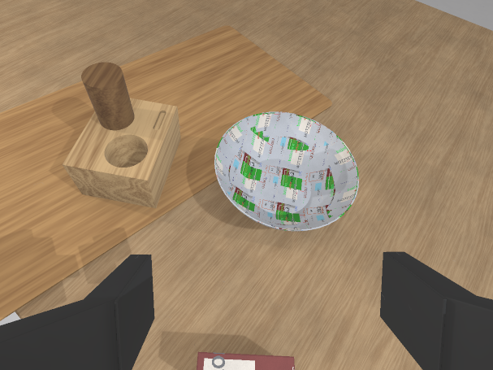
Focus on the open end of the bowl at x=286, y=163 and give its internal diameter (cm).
16
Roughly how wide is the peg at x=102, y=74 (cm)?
4
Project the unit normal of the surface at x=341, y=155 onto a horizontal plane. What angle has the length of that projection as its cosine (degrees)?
31
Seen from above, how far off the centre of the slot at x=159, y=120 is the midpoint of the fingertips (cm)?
23
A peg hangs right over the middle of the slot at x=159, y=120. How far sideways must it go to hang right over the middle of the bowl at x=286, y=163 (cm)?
15
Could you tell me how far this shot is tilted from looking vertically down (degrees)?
33
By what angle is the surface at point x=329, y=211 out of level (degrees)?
50
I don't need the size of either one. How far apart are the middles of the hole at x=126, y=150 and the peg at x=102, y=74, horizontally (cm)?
5
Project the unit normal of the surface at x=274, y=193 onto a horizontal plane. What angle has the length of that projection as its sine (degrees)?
0
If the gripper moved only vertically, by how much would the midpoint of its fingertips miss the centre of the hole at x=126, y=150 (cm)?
21
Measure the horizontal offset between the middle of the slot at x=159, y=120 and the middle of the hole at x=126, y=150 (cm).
5
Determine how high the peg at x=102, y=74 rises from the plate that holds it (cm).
6
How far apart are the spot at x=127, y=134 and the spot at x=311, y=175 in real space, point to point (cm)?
22
